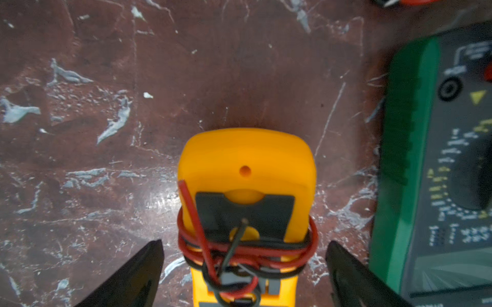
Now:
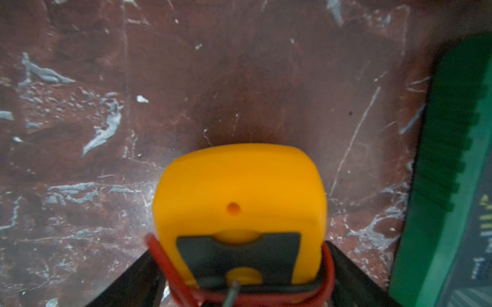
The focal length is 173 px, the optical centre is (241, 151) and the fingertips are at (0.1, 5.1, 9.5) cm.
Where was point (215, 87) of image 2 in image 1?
[208, 85]
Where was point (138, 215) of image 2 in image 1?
[142, 198]
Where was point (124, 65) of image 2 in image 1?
[133, 67]
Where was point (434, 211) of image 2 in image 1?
[396, 188]
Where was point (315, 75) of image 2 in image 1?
[290, 73]
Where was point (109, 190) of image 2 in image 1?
[118, 175]
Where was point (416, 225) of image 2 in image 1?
[384, 202]
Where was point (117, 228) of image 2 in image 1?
[124, 210]
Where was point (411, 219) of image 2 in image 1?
[381, 198]
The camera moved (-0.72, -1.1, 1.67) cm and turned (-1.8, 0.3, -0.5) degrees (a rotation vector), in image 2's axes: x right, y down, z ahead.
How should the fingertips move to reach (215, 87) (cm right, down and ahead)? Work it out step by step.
In image 1: (208, 85)
Lens distortion: small
Without the rotation = (208, 85) rotated by (1.8, -0.3, 0.5) degrees = (207, 78)
Shift in y = 78 - 87 = -9 px, too small to triangulate
Depth ~ 8.6 cm
Right of the camera ~ -1.3 cm
Down from the camera ~ -2.9 cm
Offset = (right, down, depth) - fingertips = (-1.3, -2.9, 8.6) - (0.1, 5.1, 9.5) = (-1.4, -8.0, -0.9) cm
Between the fingers? no
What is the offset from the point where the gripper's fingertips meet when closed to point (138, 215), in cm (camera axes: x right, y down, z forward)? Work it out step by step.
In image 1: (142, 198)
Lens distortion: small
Without the rotation = (142, 198) rotated by (1.8, -0.3, 0.5) degrees = (141, 191)
Shift in y = 191 - 215 = -24 px
Pixels from centre = 191 - 151 = 40 px
Depth = (focal length * move down - pixels from centre * move ahead) / shift = (173 * (-1.1) - 40 * 1.67) / (-24) = (-190.3 - 66.8) / (-24) = -257.1 / (-24) = 10.7 cm
Right of the camera ~ -6.4 cm
Down from the camera ~ 3.7 cm
Offset = (right, down, depth) - fingertips = (-6.4, 3.7, 10.7) - (0.1, 5.1, 9.5) = (-6.5, -1.4, 1.2) cm
Between the fingers? no
